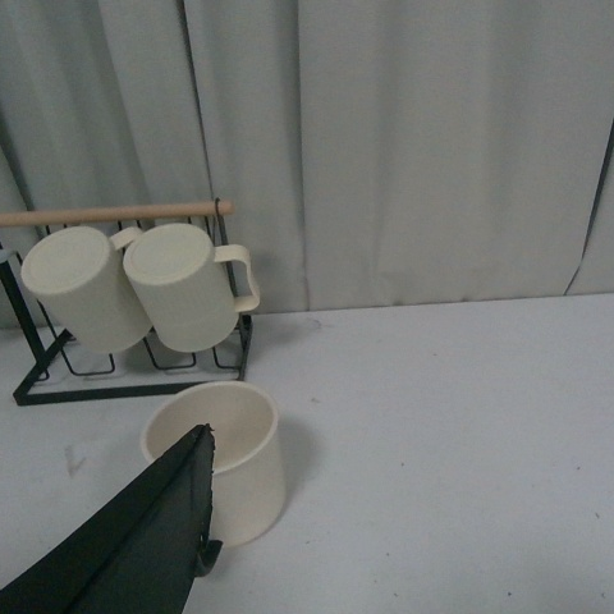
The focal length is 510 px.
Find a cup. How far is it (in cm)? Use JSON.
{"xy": [239, 412], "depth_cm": 39.7}
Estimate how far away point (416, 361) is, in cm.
55.3
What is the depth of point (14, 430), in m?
0.47
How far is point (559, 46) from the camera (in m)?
0.48
